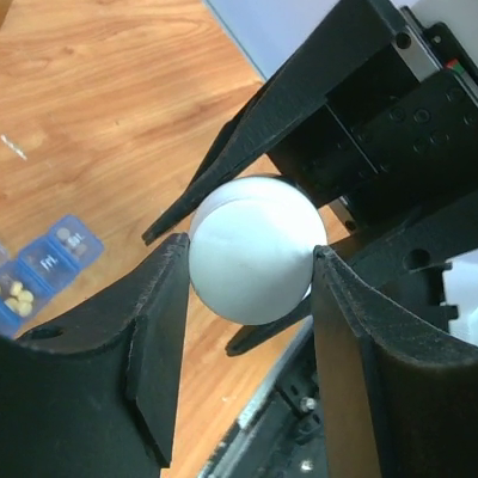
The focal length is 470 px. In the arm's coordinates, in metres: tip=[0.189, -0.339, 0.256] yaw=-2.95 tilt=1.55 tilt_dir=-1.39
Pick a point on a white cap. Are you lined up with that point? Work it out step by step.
White cap: pixel (257, 245)
Spot straight below the gripper: (252, 253)
Error right in the picture ~ -0.004 m
Error up in the picture ~ -0.002 m
Picture right, in the arm's axes = (cos(yaw), sin(yaw)) = (cos(-2.95), sin(-2.95)) = (-0.982, -0.190)
Picture up, in the arm's axes = (-sin(yaw), cos(yaw)) = (0.190, -0.982)
Move = error right * picture right + error up * picture up = -0.004 * (-0.982, -0.190) + (-0.002) * (0.190, -0.982) = (0.004, 0.003) m
Goal = tip + move = (0.189, -0.339) + (0.004, 0.003) = (0.193, -0.336) m
Distance to move = sqrt(0.004**2 + 0.003**2) = 0.005 m
Lined up (within 0.02 m)? 0.005 < 0.02, so yes
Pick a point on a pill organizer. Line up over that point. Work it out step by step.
Pill organizer: pixel (20, 269)
Spot straight below the gripper: (252, 253)
Error right in the picture ~ -0.033 m
Error up in the picture ~ 0.077 m, after correcting for the viewing angle (in raw pixels, the point is below the landing spot)
Picture right, in the arm's axes = (cos(yaw), sin(yaw)) = (cos(-2.95), sin(-2.95)) = (-0.982, -0.190)
Picture up, in the arm's axes = (-sin(yaw), cos(yaw)) = (0.190, -0.982)
Move = error right * picture right + error up * picture up = -0.033 * (-0.982, -0.190) + 0.077 * (0.190, -0.982) = (0.047, -0.069) m
Goal = tip + move = (0.189, -0.339) + (0.047, -0.069) = (0.236, -0.408) m
Distance to move = sqrt(0.047**2 + (-0.069)**2) = 0.083 m
Already lined up (within 0.02 m)? 0.083 >= 0.02, so no
